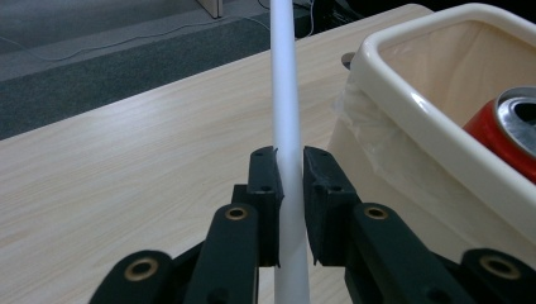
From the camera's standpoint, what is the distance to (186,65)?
1.342m

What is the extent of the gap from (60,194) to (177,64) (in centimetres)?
122.0

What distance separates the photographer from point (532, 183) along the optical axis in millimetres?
121

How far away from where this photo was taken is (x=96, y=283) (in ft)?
0.681

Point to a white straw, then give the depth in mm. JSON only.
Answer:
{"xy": [284, 114], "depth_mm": 115}

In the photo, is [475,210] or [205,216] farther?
[205,216]

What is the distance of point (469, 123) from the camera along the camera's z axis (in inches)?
5.93

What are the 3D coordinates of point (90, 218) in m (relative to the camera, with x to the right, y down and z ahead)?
(-0.153, 0.057, 0.235)

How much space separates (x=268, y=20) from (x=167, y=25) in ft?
1.900

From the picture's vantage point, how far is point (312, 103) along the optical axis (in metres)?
0.341

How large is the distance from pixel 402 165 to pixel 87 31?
5.776 feet

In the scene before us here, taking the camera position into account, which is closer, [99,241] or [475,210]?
[475,210]

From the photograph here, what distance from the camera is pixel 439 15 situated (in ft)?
0.625

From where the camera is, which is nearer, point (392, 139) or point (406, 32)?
point (392, 139)

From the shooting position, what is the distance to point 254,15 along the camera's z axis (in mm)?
1661

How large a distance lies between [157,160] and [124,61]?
127.6cm

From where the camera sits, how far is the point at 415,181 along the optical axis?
14.7 centimetres

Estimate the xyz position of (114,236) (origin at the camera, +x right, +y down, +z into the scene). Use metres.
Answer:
(-0.129, 0.070, 0.229)
